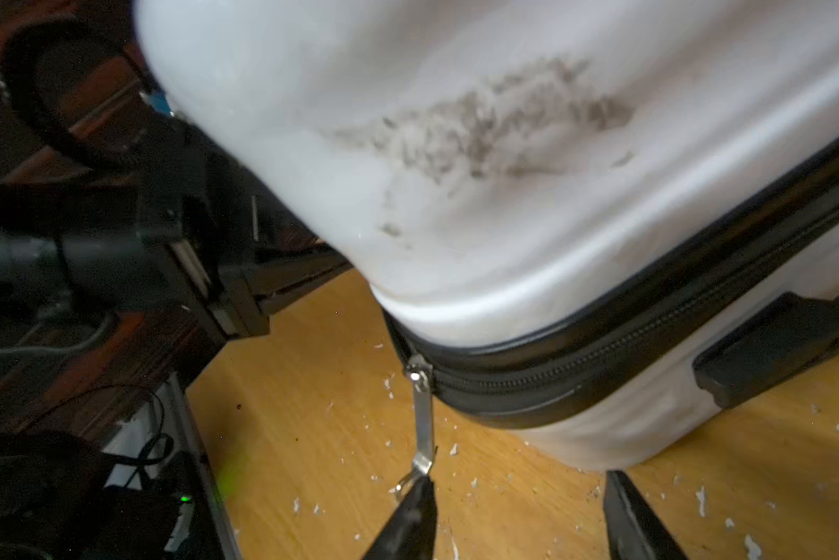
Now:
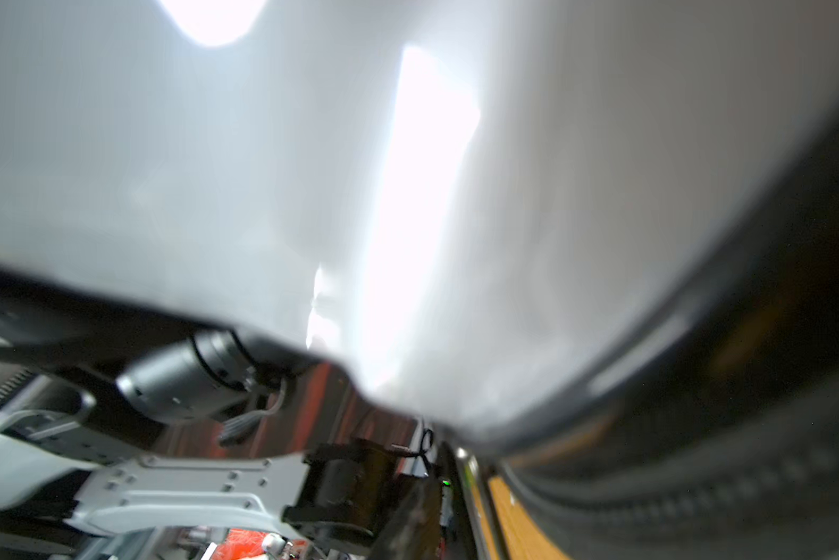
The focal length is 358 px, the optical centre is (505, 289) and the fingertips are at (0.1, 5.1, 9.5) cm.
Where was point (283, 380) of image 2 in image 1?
[105, 318]
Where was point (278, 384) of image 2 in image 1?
[99, 321]
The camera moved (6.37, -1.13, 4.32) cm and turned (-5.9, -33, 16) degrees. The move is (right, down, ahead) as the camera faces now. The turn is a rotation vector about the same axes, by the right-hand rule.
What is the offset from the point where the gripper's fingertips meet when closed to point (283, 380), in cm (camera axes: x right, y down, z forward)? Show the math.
Match in image 1: (105, 318)
Lens distortion: small
Without the rotation = (105, 318) rotated by (5.9, 33, -16) degrees = (419, 329)
Shift in x = 419 - 283 = 136 px
Pixels from centre = 419 - 505 = -86 px
Depth = (focal length × move right - pixels from centre × move ahead) / shift = (358 × 6.37 - (-86) × 4.32) / 136 = (2280.46 - (-371.52)) / 136 = 2651.98 / 136 = 19.5 cm
Right of the camera ≈ -12.1 cm
Down from the camera ≈ 4.7 cm
From the fingertips = (right, down, depth) - fingertips = (-12.1, 4.7, 19.5) - (0.1, 5.1, 9.5) = (-12.2, -0.4, 10.0) cm
Between the fingers? no
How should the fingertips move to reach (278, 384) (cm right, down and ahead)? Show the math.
Match in image 1: (99, 321)
Lens distortion: small
Without the rotation = (99, 321) rotated by (5.9, 33, -16) degrees = (416, 332)
Shift in x = 416 - 278 = 138 px
Pixels from centre = 416 - 505 = -89 px
Depth = (focal length × move right - pixels from centre × move ahead) / shift = (358 × 6.37 - (-89) × 4.32) / 138 = (2280.46 - (-384.48)) / 138 = 2664.94 / 138 = 19.3 cm
Right of the camera ≈ -12.3 cm
Down from the camera ≈ 4.8 cm
From the fingertips = (right, down, depth) - fingertips = (-12.3, 4.8, 19.3) - (0.1, 5.1, 9.5) = (-12.4, -0.3, 9.8) cm
Between the fingers? no
